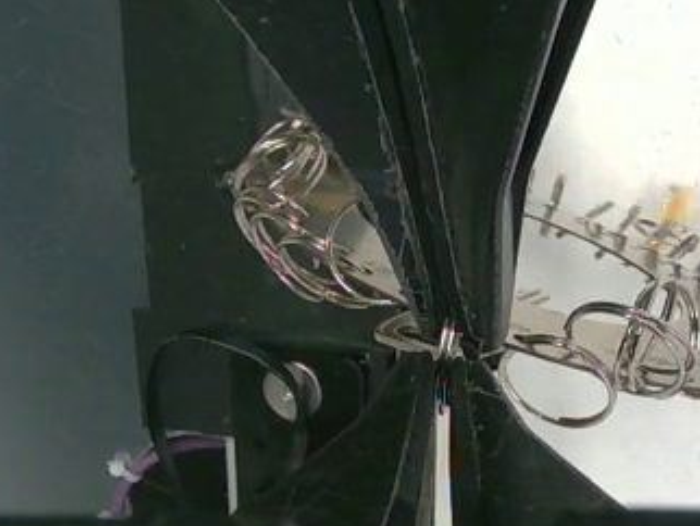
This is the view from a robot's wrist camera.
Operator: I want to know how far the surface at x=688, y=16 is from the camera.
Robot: About 33.1cm.
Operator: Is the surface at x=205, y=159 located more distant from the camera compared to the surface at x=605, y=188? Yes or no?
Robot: Yes.
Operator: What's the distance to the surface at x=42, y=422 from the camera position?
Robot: About 49.8cm.
